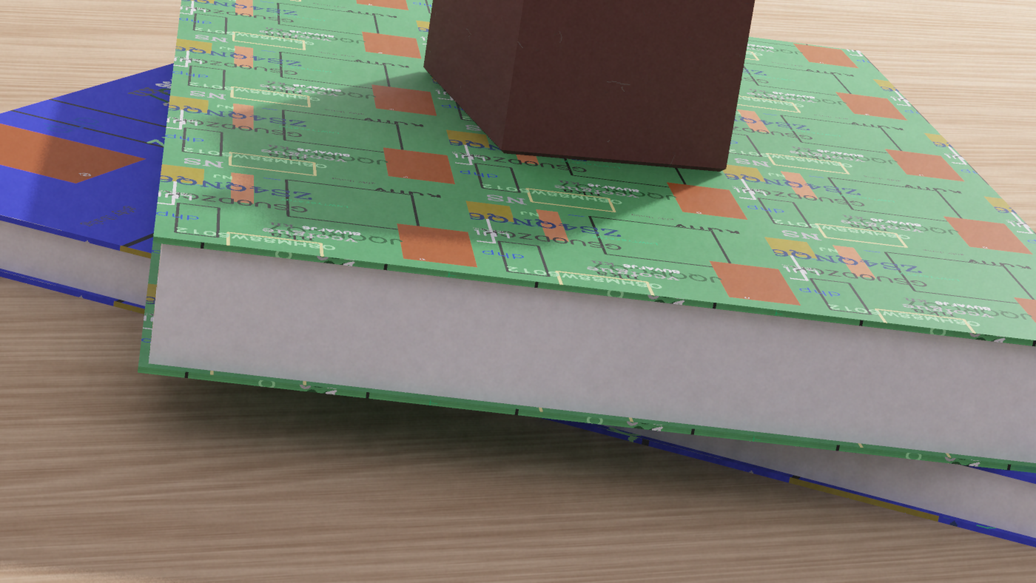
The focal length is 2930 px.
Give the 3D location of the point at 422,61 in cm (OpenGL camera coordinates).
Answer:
(-1.9, 4.7, -59.5)

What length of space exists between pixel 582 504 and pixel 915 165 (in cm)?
14.6

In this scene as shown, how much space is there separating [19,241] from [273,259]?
9.2cm

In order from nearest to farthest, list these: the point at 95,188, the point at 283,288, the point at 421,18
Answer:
the point at 283,288
the point at 95,188
the point at 421,18

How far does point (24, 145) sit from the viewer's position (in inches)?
22.45

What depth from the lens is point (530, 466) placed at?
466 millimetres

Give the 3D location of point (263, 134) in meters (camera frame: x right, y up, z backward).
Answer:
(-0.045, 0.028, -0.514)

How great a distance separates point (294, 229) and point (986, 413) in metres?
0.113

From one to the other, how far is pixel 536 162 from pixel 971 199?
3.34 inches

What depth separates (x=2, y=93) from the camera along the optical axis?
65.7cm

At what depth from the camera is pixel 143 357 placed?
0.451 meters

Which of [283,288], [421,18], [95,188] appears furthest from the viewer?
[421,18]

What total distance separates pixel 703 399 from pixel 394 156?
0.278ft

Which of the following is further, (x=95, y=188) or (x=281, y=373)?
(x=95, y=188)

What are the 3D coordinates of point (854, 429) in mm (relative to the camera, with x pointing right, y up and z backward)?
(53, -22, -462)

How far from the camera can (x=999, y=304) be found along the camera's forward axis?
476mm

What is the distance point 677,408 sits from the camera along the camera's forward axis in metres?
0.458

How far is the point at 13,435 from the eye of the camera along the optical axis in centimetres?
44.5

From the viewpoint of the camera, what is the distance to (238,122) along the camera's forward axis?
0.520m

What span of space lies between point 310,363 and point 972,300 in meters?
0.109

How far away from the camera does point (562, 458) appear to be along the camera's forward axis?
47.3 cm
